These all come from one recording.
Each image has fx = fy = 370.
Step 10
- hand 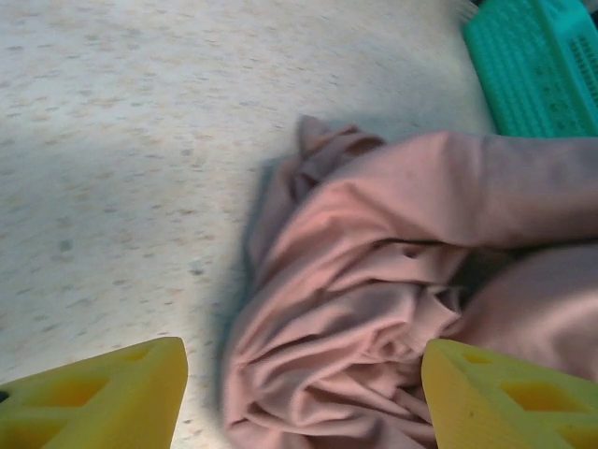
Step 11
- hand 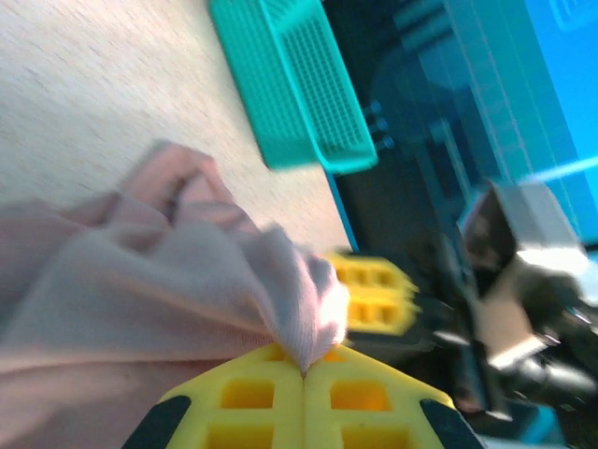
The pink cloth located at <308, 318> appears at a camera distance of 3.2 inches.
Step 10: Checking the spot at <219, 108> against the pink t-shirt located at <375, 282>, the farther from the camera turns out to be the spot at <219, 108>.
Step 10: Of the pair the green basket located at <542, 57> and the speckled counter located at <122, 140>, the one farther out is the green basket.
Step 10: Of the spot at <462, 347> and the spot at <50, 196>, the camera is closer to the spot at <462, 347>.
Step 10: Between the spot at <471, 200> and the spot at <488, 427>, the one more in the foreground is the spot at <488, 427>.
